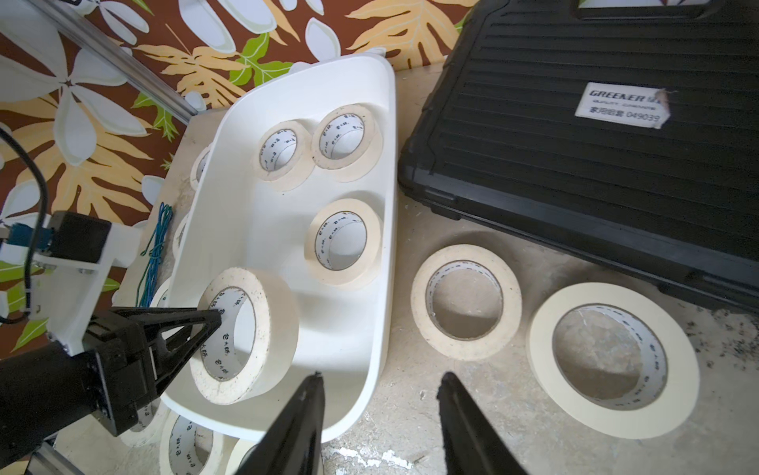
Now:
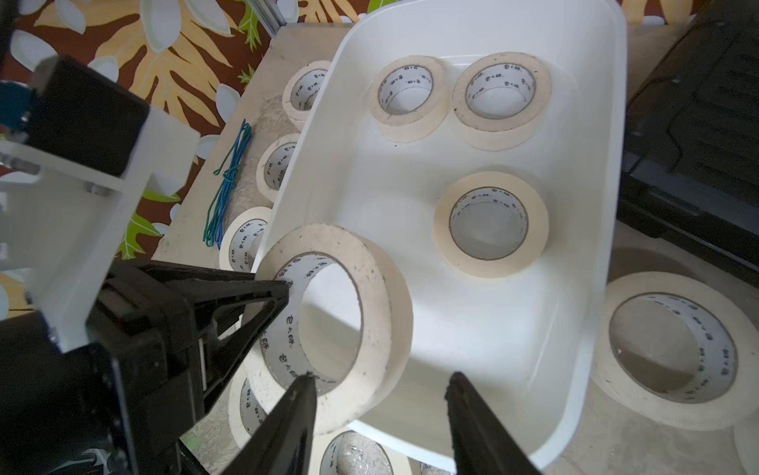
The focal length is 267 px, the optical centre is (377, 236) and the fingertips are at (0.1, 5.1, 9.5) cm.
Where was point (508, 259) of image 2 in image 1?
[355, 265]
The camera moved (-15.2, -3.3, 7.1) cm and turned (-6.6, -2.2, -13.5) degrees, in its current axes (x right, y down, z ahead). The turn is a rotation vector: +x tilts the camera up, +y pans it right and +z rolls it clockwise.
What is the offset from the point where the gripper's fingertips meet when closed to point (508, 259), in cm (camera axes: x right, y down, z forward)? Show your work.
Same point in image 1: (355, 265)
Lens distortion: small
Corrected for the turn = (355, 265) rotated by (6.6, 2.2, 13.5) degrees = (363, 230)
Shift in x = 363 - 508 = -145 px
Pixels from centre = 363 - 377 = -14 px
Depth = (focal length · move right - pixels from centre · move ahead) / shift = (267 · (-15.2) - (-14) · 7.1) / (-145) = (-4058.4 - (-99.4)) / (-145) = -3959 / (-145) = 27.3 cm
Right of the camera ≈ 13.4 cm
Down from the camera ≈ 2.2 cm
From the fingertips = (right, down, depth) - fingertips = (13.4, 2.2, 27.3) - (0.1, 5.1, 9.5) = (13.3, -2.9, 17.8) cm
Is that point where the fingertips would close? no
